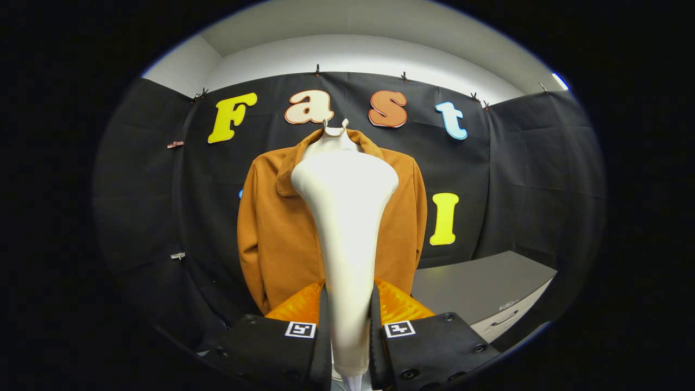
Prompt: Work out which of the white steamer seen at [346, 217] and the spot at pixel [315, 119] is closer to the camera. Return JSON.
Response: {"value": "white steamer seen at [346, 217]"}

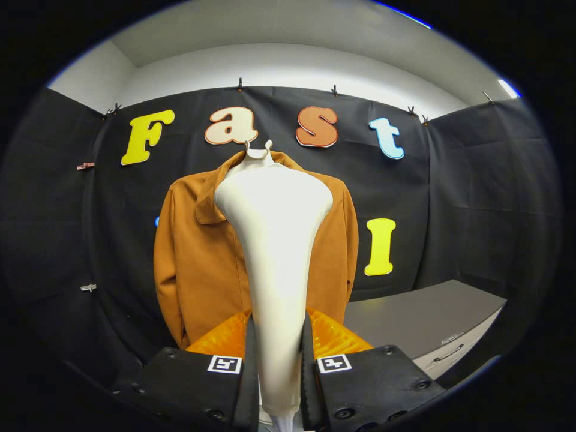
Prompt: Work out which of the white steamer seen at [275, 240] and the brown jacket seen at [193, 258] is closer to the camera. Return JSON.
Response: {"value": "white steamer"}

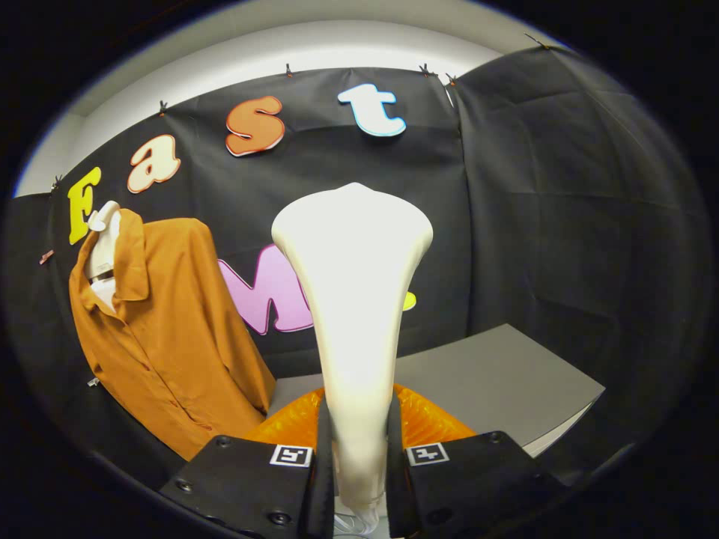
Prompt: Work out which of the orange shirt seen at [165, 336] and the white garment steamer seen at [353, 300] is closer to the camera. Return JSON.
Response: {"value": "white garment steamer"}

